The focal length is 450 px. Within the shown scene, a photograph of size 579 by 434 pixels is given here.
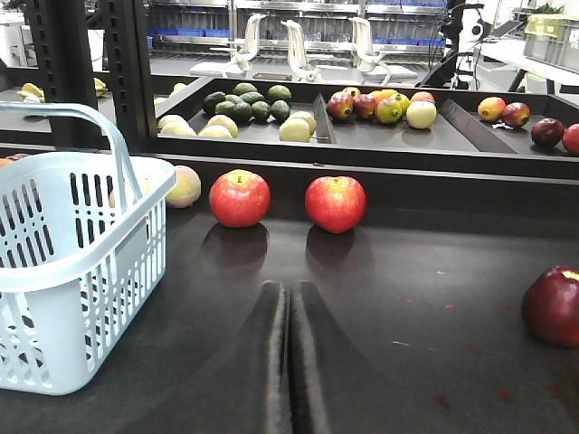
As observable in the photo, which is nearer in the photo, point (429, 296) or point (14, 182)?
point (14, 182)

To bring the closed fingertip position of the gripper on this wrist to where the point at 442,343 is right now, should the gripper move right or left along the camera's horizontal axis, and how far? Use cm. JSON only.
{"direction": "right", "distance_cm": 17.5}

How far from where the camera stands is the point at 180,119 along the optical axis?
1042 mm

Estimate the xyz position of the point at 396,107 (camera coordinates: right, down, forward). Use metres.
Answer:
(0.326, -0.288, 1.328)

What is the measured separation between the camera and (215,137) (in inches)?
36.82

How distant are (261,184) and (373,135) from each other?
2.051 ft

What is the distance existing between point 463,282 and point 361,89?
103.8cm

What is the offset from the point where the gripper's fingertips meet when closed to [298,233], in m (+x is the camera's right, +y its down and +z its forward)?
(0.020, 0.018, 0.605)

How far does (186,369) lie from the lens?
45.5 cm

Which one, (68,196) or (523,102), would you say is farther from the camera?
(523,102)

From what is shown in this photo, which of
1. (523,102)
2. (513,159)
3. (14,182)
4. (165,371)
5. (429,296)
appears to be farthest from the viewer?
(523,102)

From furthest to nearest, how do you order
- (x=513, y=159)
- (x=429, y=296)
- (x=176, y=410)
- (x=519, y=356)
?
(x=513, y=159) → (x=429, y=296) → (x=519, y=356) → (x=176, y=410)

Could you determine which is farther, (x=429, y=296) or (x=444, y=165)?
(x=444, y=165)

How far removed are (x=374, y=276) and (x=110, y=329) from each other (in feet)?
1.130

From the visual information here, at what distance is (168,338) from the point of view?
494mm

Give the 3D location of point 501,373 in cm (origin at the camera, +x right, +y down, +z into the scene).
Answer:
(22.1, 17.5, 46.4)

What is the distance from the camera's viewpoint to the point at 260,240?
699 millimetres

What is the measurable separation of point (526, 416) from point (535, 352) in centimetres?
9.8

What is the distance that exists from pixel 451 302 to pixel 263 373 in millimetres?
552

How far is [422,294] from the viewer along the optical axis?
1.929 feet

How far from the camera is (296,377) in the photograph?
0.097 m

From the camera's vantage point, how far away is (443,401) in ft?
1.412

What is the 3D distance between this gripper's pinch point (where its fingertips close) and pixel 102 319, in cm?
36.4

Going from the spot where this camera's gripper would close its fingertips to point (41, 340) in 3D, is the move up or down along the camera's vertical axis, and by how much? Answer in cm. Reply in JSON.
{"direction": "down", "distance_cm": 8.4}

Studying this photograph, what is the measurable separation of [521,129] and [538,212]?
64.8 centimetres

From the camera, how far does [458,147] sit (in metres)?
1.173

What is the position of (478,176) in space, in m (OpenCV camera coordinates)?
(0.338, -0.049, 0.793)
